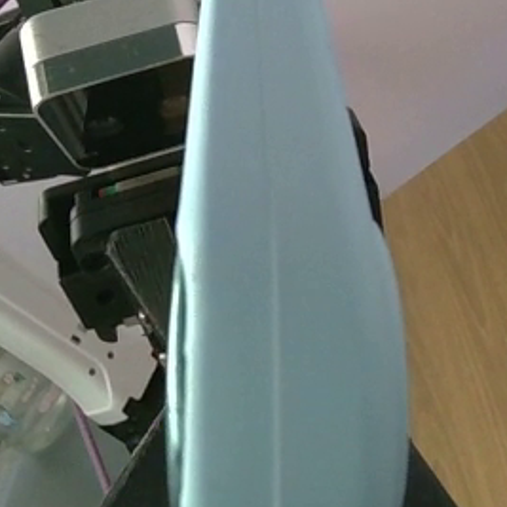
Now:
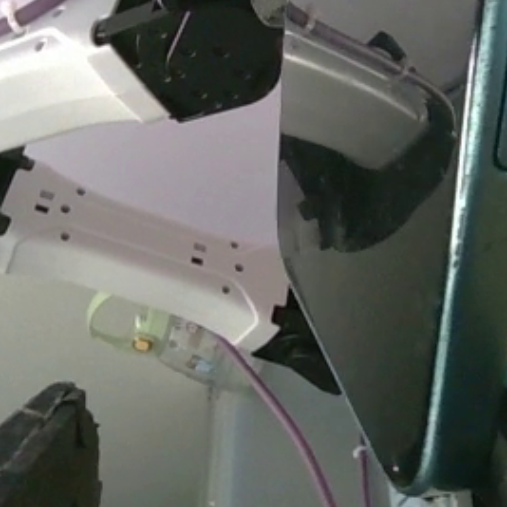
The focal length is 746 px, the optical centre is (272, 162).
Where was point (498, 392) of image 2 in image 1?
on the gripper
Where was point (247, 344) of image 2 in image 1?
[98, 419]
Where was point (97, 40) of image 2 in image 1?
moved
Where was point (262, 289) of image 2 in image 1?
[137, 369]
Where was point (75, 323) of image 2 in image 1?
out of view
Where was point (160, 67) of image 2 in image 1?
moved
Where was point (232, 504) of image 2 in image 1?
out of view
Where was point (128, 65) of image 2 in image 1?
moved
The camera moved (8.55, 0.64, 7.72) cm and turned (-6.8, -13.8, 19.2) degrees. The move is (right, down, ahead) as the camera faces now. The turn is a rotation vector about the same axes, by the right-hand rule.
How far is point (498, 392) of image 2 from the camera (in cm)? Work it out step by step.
In image 1: it moves with the camera, so can't triangulate
Depth by eye ~ 7.2 cm
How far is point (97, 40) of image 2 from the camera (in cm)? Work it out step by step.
In image 1: it moved, so can't triangulate
Depth by eye ~ 31.3 cm
